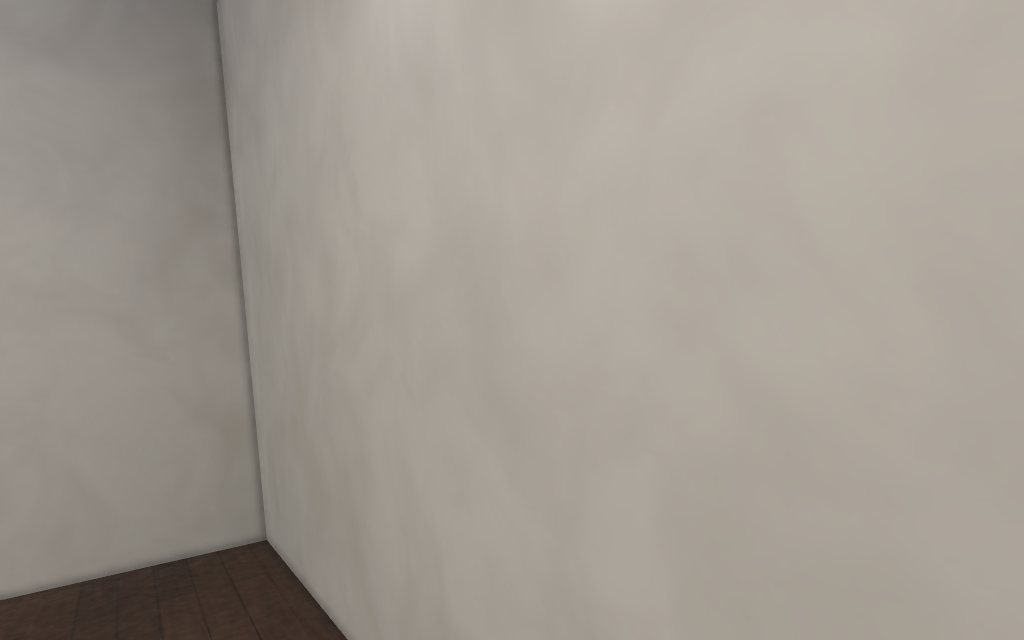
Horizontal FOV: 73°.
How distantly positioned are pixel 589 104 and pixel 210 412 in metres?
2.62

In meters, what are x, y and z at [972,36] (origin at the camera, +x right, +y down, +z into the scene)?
(0.286, -0.176, 0.428)

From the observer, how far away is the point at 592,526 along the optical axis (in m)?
0.83

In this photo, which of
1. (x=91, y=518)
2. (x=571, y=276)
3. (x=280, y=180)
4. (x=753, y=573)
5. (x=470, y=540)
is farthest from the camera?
(x=91, y=518)

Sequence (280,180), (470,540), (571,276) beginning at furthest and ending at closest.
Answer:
(280,180) > (470,540) > (571,276)

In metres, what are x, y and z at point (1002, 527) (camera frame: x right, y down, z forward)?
(0.310, 0.131, 0.436)

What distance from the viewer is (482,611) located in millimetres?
1123

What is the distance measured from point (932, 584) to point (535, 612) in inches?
23.66

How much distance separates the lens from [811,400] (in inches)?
21.65

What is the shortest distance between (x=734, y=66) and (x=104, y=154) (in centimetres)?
289.3

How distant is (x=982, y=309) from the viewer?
0.44 metres

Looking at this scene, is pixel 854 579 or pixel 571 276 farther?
pixel 571 276

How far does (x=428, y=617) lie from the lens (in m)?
1.34

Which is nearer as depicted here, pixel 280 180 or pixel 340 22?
pixel 340 22

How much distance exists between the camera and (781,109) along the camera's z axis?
553 millimetres

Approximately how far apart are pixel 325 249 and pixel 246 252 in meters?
1.25

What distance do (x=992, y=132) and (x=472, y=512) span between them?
89.9 centimetres

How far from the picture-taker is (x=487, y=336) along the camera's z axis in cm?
103.0

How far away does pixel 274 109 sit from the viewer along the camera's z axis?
217.9 cm

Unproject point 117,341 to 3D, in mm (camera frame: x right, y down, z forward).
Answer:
(-1582, 86, 2766)

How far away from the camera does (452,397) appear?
115.9cm

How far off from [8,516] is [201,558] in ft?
2.29
